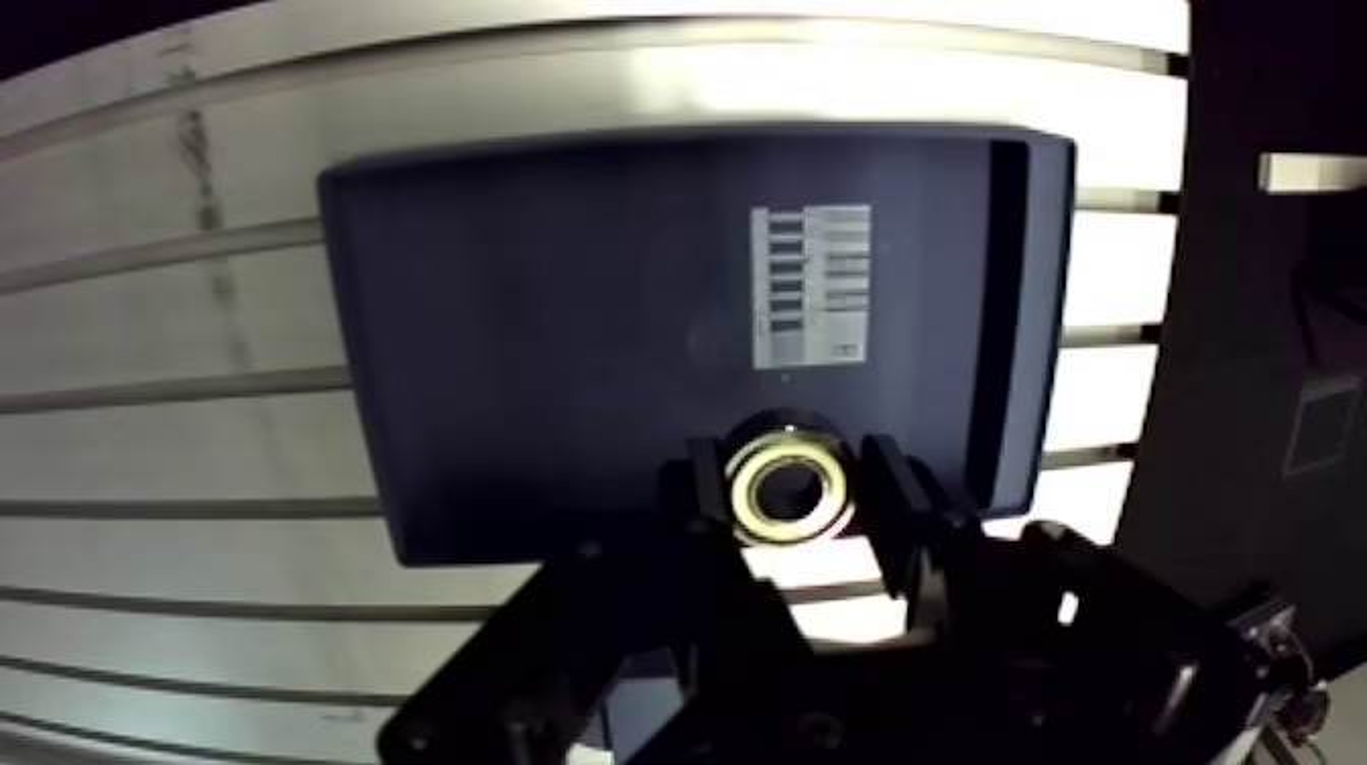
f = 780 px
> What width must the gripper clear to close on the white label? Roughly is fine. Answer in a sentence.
Edge to edge, the white label spans 4 cm.
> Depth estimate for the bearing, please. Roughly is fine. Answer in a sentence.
From the lens, the bearing is about 18 cm away.
